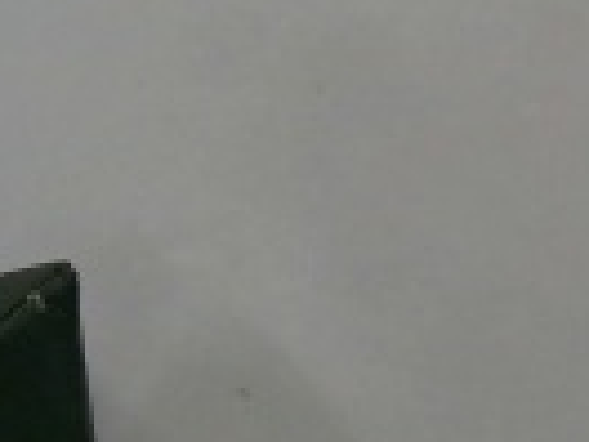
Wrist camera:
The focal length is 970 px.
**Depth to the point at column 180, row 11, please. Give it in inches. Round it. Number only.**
5

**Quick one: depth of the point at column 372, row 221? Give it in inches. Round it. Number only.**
4

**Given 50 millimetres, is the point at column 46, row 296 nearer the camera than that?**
nope

